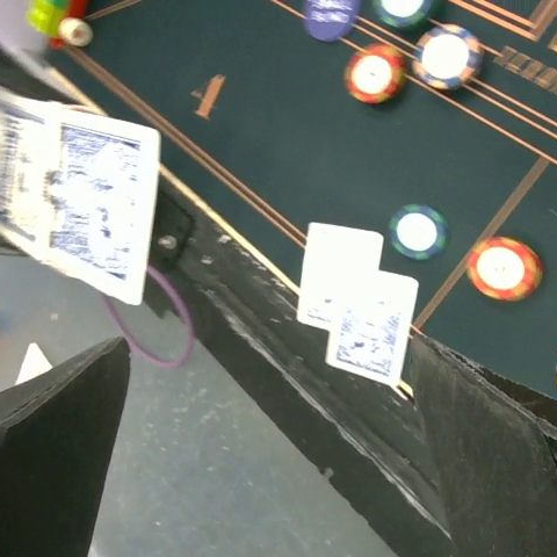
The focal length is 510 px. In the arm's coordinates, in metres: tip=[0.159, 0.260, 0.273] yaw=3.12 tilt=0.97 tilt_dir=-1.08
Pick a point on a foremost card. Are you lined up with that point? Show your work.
Foremost card: at (342, 254)
Where the gripper would land if lowered straight down: (479, 319)
Gap right in the picture ≈ -0.107 m
Gap up in the picture ≈ 0.049 m
Picture right, in the arm's axes = (cos(yaw), sin(yaw)) = (cos(3.12), sin(3.12)) = (-1.000, 0.022)
Picture up, in the arm's axes = (-sin(yaw), cos(yaw)) = (-0.022, -1.000)
Move = gap right × picture right + gap up × picture up = -0.107 × (-1.000, 0.022) + 0.049 × (-0.022, -1.000) = (0.106, -0.051) m
New position = tip + move = (0.159, 0.260) + (0.106, -0.051) = (0.265, 0.209) m
Distance to move = √(0.106² + (-0.051)²) = 0.118 m
Lined up (within 0.02 m)? 0.118 ≥ 0.02, so no
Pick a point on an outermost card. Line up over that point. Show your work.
Outermost card: at (369, 330)
Where the gripper would land if lowered straight down: (479, 319)
Gap right in the picture ≈ -0.086 m
Gap up in the picture ≈ -0.013 m
Picture right, in the arm's axes = (cos(yaw), sin(yaw)) = (cos(3.12), sin(3.12)) = (-1.000, 0.022)
Picture up, in the arm's axes = (-sin(yaw), cos(yaw)) = (-0.022, -1.000)
Move = gap right × picture right + gap up × picture up = -0.086 × (-1.000, 0.022) + (-0.013) × (-0.022, -1.000) = (0.086, 0.011) m
New position = tip + move = (0.159, 0.260) + (0.086, 0.011) = (0.245, 0.271) m
Distance to move = √(0.086² + 0.011²) = 0.087 m
Lined up before moving (within 0.02 m)? 0.087 ≥ 0.02, so no
